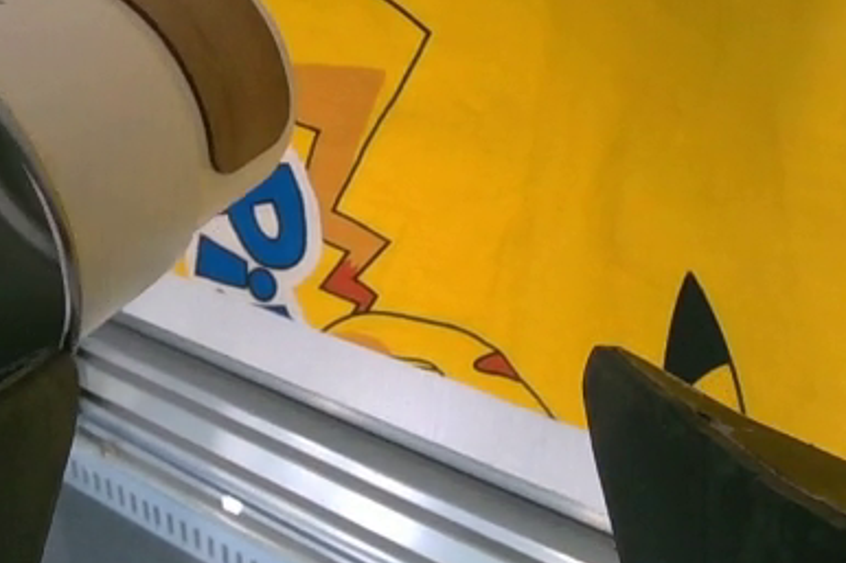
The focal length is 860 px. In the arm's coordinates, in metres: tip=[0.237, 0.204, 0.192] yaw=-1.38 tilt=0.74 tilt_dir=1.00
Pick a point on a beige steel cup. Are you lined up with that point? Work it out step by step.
Beige steel cup: pixel (123, 69)
Going straight down, the gripper lands at: (626, 135)
Gap right in the image: about -0.043 m
Gap up in the image: about 0.045 m
Image right, in the arm's axes = (cos(yaw), sin(yaw)) = (cos(-1.38), sin(-1.38)) = (0.190, -0.982)
Image up, in the arm's axes = (-sin(yaw), cos(yaw)) = (0.982, 0.190)
Move = gap right * image right + gap up * image up = -0.043 * (0.190, -0.982) + 0.045 * (0.982, 0.190) = (0.036, 0.051) m
Target = tip + move = (0.237, 0.204) + (0.036, 0.051) = (0.273, 0.255) m
Length of the move = sqrt(0.036^2 + 0.051^2) = 0.062 m
Lined up (within 0.02 m)? 0.062 >= 0.02, so no
